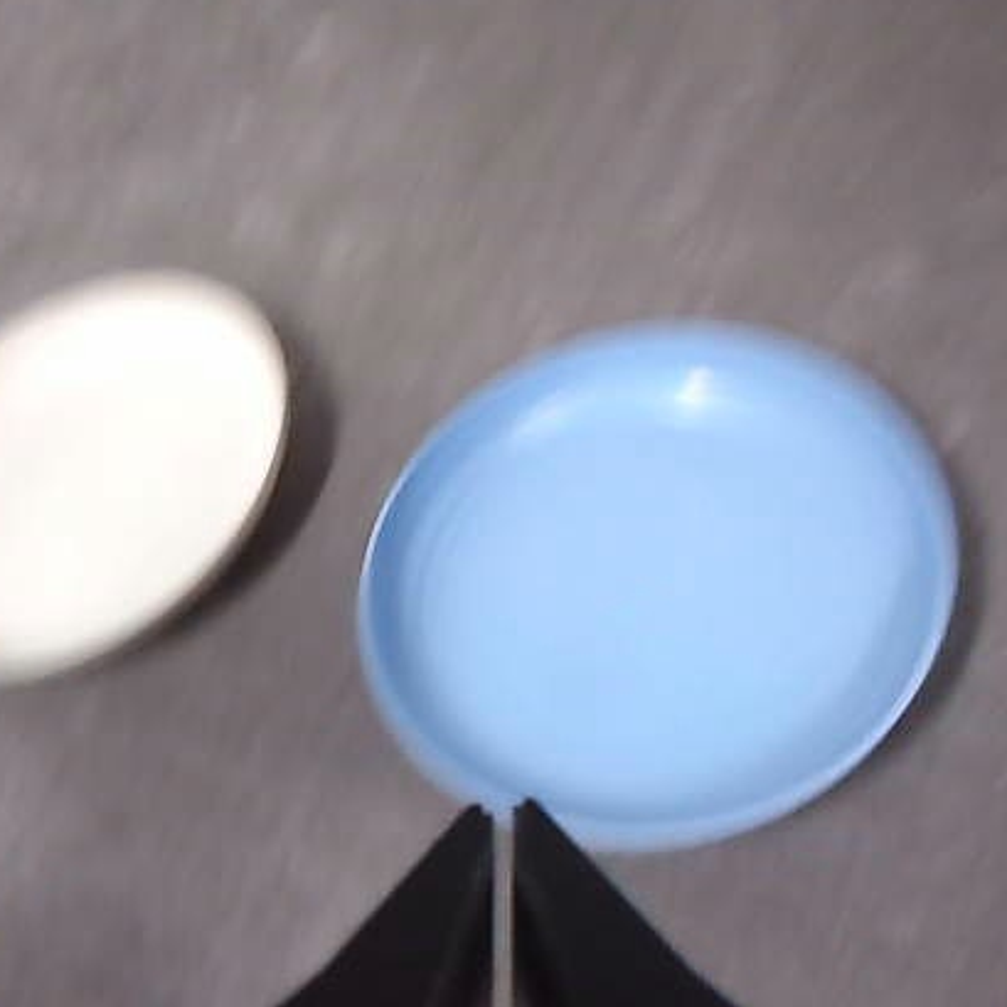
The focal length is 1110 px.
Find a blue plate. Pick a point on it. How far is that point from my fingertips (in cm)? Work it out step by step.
Where the fingertips would meet: at (506, 839), depth ≈ 12.3 cm
Blue plate: at (663, 579), depth ≈ 39.3 cm
Ahead = object depth − fingertip depth = 39.3 − 12.3 = 27.0 cm
Right of the fingertips ≈ 5.8 cm
Down from the fingertips ≈ -2.7 cm
Distance = √(ahead² + right² + down²) = √(27.0² + 5.8² + (-2.7)²) = 27.7 cm
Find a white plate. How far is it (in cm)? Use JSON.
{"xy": [72, 469], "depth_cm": 49.8}
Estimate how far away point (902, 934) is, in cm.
32.2
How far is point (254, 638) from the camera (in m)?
0.433
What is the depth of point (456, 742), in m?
0.376
